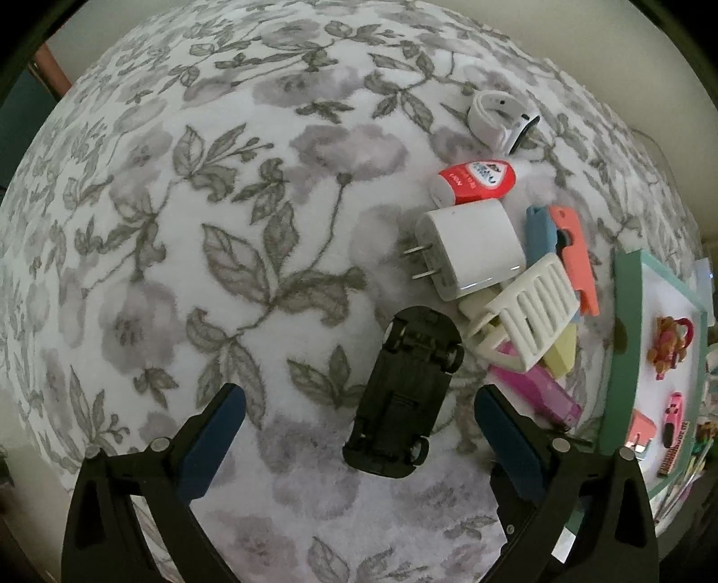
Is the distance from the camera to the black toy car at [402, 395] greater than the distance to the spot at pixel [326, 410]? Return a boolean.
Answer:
false
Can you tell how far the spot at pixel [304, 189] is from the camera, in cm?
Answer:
It's 13.9 cm away.
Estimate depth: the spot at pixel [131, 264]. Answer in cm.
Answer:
Around 12.7 cm.
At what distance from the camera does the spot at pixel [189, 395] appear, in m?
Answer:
Depth: 0.122 m.
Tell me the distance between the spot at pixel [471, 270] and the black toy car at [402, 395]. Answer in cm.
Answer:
I get 6.1 cm.
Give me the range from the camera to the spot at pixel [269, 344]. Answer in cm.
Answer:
Its depth is about 12.8 cm.
